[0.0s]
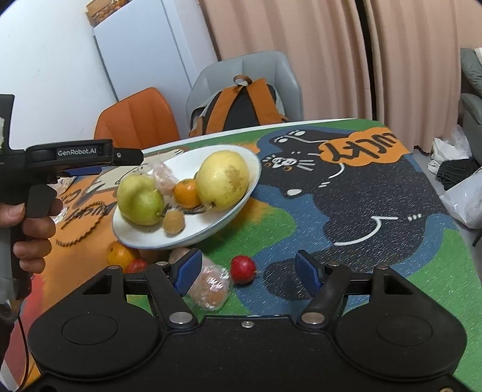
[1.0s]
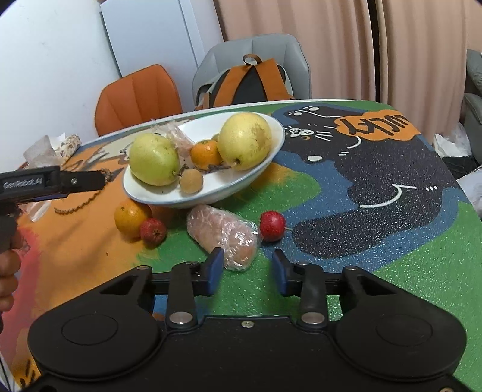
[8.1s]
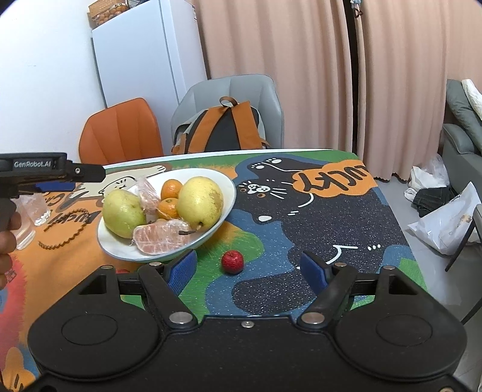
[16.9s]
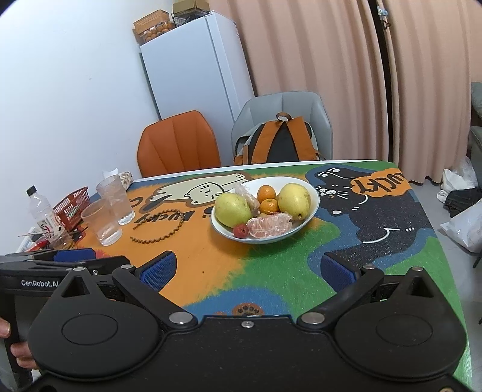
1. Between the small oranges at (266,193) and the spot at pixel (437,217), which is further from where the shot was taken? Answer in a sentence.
The spot at pixel (437,217) is deeper.
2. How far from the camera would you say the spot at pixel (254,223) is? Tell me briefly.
Looks like 38.3 cm.
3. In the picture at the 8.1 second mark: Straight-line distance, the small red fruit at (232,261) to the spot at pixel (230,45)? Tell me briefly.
Roughly 150.6 cm.
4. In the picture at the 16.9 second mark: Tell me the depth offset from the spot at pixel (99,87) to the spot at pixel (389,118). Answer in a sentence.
The spot at pixel (389,118) sits 46.4 cm further back.
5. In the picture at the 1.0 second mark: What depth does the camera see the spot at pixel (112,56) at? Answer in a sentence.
It's roughly 95.1 cm from the lens.
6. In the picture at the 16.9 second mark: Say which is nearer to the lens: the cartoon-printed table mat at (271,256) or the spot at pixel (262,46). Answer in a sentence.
Pretty sure it's the cartoon-printed table mat at (271,256).
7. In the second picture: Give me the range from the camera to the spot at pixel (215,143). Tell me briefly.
About 26.7 cm from the camera.
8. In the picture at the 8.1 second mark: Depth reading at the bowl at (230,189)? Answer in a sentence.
The bowl at (230,189) sits about 30.1 cm away.
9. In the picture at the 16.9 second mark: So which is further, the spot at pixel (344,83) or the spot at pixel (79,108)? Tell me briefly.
The spot at pixel (344,83), by depth.
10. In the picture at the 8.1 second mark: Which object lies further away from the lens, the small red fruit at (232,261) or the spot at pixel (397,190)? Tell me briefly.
The spot at pixel (397,190), by depth.
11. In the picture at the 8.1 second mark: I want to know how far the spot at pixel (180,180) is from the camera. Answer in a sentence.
That's 36.7 cm.
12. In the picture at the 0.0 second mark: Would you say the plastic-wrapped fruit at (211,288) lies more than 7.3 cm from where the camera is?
yes
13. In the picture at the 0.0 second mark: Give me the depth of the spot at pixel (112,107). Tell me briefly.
101.2 cm.
